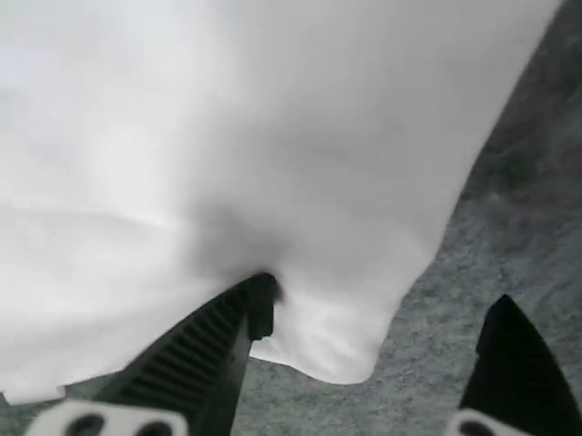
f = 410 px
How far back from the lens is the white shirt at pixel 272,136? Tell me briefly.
The camera sees the white shirt at pixel 272,136 at a depth of 11.3 centimeters.
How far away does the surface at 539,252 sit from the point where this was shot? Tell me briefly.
The surface at 539,252 appears at a camera distance of 12.9 centimeters.
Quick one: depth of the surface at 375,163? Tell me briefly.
The depth of the surface at 375,163 is 11.2 centimeters.
